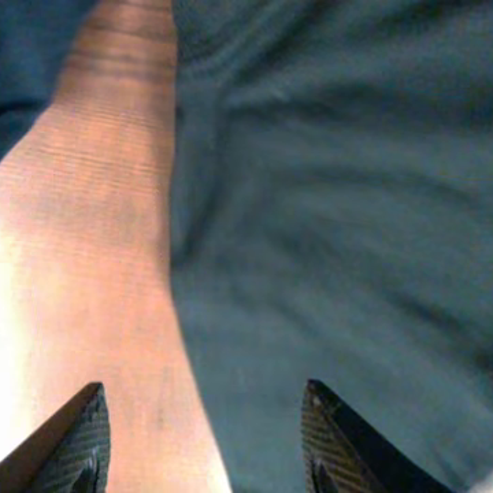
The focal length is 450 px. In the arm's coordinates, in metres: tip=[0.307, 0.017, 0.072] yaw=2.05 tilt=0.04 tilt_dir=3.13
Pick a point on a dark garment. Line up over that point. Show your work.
Dark garment: at (408, 189)
Where the gripper would land: (202, 246)
Gap right in the image ~ 0.076 m
Gap up in the image ~ 0.024 m
Image right, in the arm's axes = (cos(yaw), sin(yaw)) = (cos(2.05), sin(2.05)) = (-0.461, 0.887)
Image up, in the arm's axes = (-sin(yaw), cos(yaw)) = (-0.887, -0.461)
Move = gap right * image right + gap up * image up = 0.076 * (-0.461, 0.887) + 0.024 * (-0.887, -0.461) = (-0.056, 0.056) m
Goal = tip + move = (0.307, 0.017) + (-0.056, 0.056) = (0.251, 0.073) m
Length of the move = sqrt((-0.056)**2 + 0.056**2) = 0.079 m
Lined up before the move (within 0.02 m)? 0.079 >= 0.02, so no
